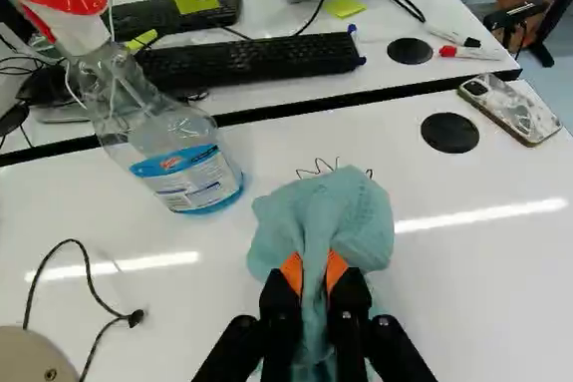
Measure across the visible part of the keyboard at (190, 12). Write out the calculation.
True size ≈ 30.8 cm
Endpoints: (113, 24), (241, 5)
Apparent size = √((241 - 113)² + (24 - 5)²) = 129 px
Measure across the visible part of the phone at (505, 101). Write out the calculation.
True size ≈ 15.9 cm
Endpoints: (475, 78), (550, 135)
Apparent size = √((550 - 475)² + (135 - 78)²) = 94 px
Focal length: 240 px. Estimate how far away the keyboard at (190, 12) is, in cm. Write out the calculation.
Depth = focal length · true size / apparent size = 240 · 30.8 / 129 = 57.3 cm
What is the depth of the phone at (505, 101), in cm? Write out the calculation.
Depth = focal length · true size / apparent size = 240 · 15.9 / 94 = 40.6 cm
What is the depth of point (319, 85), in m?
0.450
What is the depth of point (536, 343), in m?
0.252
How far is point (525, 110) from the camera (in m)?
0.388
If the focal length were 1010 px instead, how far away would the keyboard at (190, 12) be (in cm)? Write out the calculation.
Depth = focal length · true size / apparent size = 1010 · 30.8 / 129 = 241.1 cm
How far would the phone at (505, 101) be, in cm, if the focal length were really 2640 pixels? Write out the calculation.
Depth = focal length · true size / apparent size = 2640 · 15.9 / 94 = 446.6 cm
